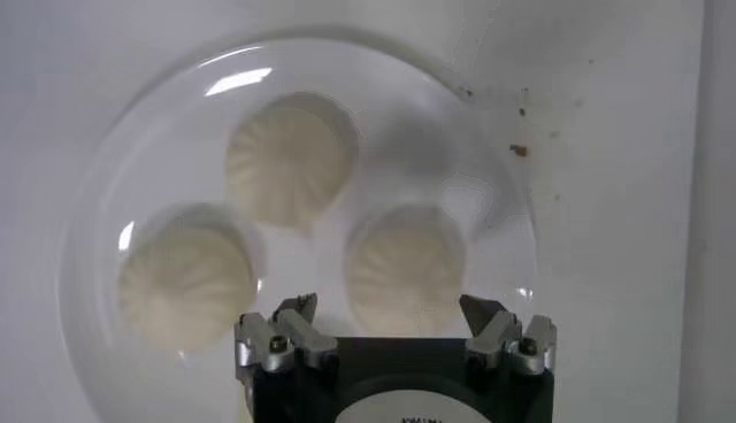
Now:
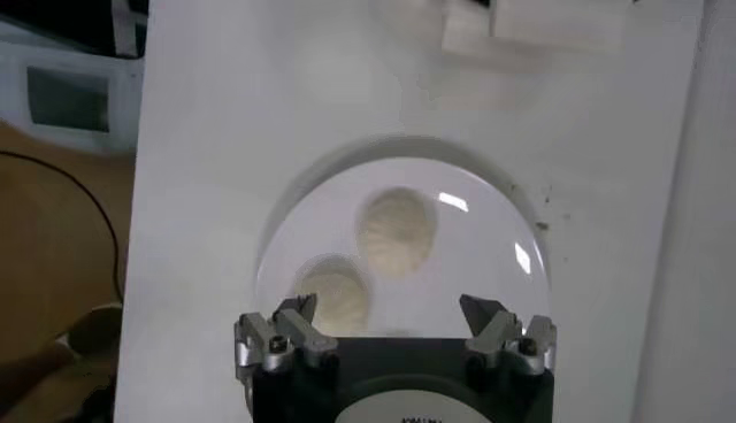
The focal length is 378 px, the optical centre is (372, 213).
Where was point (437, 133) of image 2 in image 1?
[350, 18]
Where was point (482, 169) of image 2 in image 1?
[421, 69]
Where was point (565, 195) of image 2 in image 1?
[548, 105]
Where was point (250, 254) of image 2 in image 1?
[66, 211]
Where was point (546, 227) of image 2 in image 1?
[525, 153]
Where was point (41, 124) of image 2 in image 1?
out of view
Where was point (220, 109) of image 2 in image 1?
out of view
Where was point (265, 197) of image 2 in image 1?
[86, 121]
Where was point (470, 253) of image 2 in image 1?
[413, 194]
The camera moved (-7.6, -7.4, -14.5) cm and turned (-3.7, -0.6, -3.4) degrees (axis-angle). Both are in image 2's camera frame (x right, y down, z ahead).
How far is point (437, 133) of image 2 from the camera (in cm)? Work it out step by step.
In image 1: (350, 18)
Lens distortion: small
With the camera's turn undone = (350, 18) rotated by (3.7, 0.6, 3.4) degrees = (366, -15)
Shift in y = -15 - 133 = -148 px
Pixels from centre = -15 - 213 = -228 px
Depth = (focal length * move down - pixels from centre * move ahead) / shift = (378 * (-7.4) - (-228) * (-14.5)) / (-148) = (-2797.2 - 3306) / (-148) = -6103.2 / (-148) = 41.2 cm
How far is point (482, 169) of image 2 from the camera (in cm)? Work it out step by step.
In image 1: (421, 69)
Lens distortion: small
With the camera's turn undone = (421, 69) rotated by (3.7, 0.6, 3.4) degrees = (436, 43)
Shift in y = 43 - 169 = -126 px
Pixels from centre = 43 - 213 = -170 px
Depth = (focal length * move down - pixels from centre * move ahead) / shift = (378 * (-7.4) - (-170) * (-14.5)) / (-126) = (-2797.2 - 2465) / (-126) = -5262.2 / (-126) = 41.8 cm
